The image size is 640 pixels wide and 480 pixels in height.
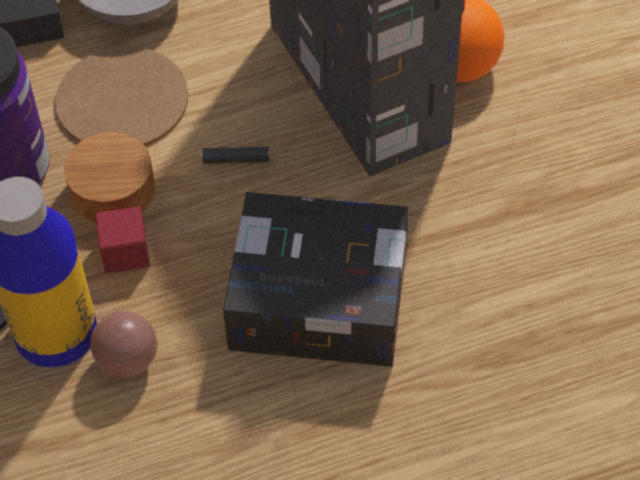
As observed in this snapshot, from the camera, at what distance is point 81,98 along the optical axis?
1027 mm

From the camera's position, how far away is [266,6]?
1.08 meters

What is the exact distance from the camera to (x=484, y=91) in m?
1.03

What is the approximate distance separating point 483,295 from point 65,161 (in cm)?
28.1

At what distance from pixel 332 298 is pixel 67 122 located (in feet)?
0.82

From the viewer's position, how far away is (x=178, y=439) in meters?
0.88

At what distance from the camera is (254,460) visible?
2.856 ft

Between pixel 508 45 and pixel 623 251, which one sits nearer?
pixel 623 251

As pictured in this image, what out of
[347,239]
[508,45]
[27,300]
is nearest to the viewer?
[27,300]

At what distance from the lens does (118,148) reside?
38.34 inches

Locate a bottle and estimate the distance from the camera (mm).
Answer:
(42, 278), 834 mm

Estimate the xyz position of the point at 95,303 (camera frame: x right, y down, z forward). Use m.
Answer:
(-0.140, 0.040, 0.935)

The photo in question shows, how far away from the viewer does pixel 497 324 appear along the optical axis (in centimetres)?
92.1

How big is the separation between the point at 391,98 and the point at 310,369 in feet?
0.58

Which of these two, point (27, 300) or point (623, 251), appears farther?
point (623, 251)

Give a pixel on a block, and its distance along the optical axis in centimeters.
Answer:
[122, 240], 92.7 centimeters

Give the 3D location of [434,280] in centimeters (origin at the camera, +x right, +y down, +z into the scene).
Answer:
(7.2, 2.5, 94.0)

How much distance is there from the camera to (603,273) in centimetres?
94.1

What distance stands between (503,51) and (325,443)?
329mm
